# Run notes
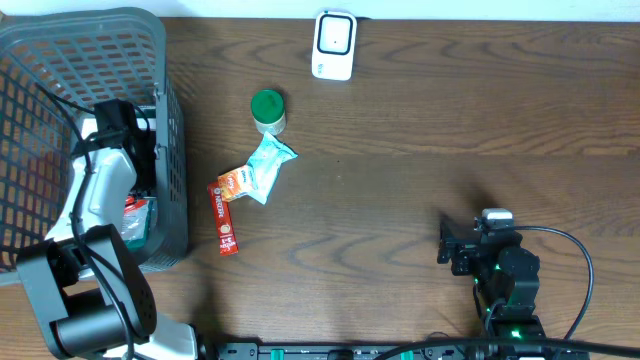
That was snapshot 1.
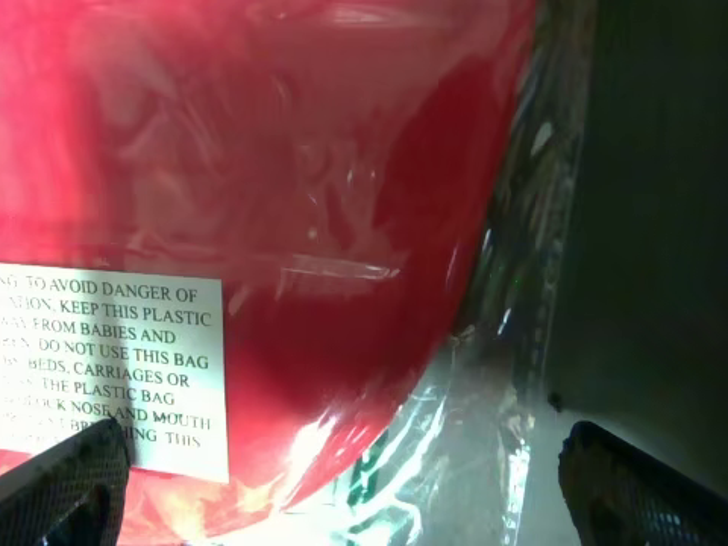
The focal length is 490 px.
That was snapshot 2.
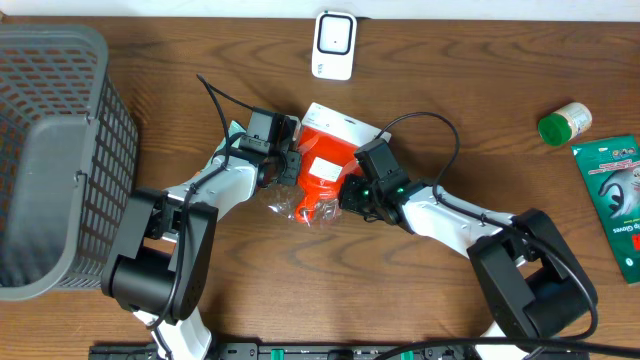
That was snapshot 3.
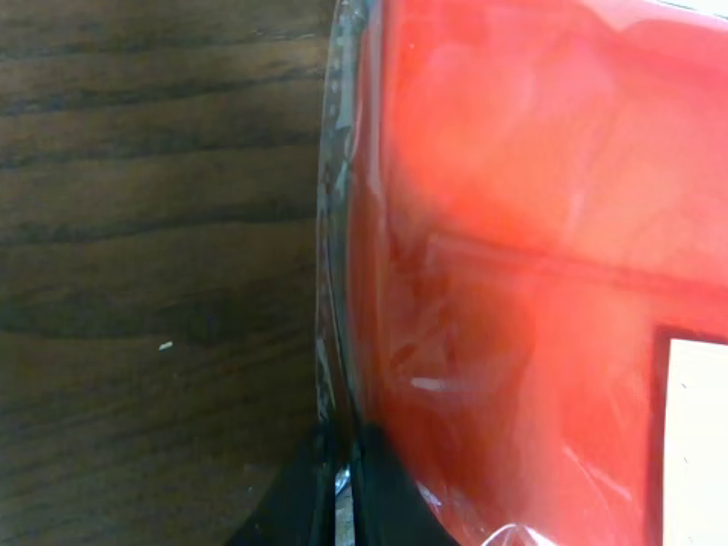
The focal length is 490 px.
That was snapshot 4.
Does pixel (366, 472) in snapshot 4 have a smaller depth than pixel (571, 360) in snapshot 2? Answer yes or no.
Yes
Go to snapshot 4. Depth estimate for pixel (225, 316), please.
90 millimeters
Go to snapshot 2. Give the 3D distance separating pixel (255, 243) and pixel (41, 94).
51 millimeters
